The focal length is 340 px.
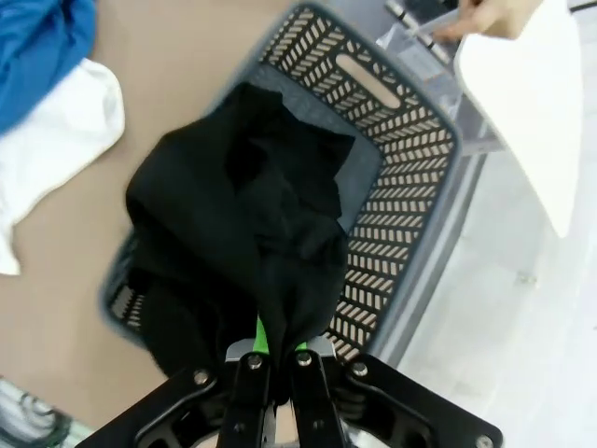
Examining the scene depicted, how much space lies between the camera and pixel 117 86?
280mm

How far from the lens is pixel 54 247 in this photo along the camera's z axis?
26.8 cm

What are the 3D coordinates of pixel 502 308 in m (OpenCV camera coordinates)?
(0.870, 0.321, 1.238)

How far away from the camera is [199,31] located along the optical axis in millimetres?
316

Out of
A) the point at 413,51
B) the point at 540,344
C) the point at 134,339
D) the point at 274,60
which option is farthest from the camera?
the point at 413,51

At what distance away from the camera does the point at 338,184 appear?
0.39 metres

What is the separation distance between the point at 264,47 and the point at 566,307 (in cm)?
136.0

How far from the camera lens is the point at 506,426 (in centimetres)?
93.3

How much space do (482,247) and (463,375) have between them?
2.074ft

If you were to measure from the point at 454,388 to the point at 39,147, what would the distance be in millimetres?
1512

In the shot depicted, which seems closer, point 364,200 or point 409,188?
point 409,188

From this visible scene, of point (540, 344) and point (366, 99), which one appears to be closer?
point (366, 99)

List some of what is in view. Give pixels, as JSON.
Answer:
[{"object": "black garment", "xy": [243, 225]}]

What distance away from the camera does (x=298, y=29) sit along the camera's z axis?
0.28 meters

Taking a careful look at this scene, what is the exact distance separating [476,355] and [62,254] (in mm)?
1448

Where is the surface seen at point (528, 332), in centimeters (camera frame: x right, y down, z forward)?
(90.9, 39.3, 107.9)

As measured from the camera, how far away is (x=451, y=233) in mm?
1681

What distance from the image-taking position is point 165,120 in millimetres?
310
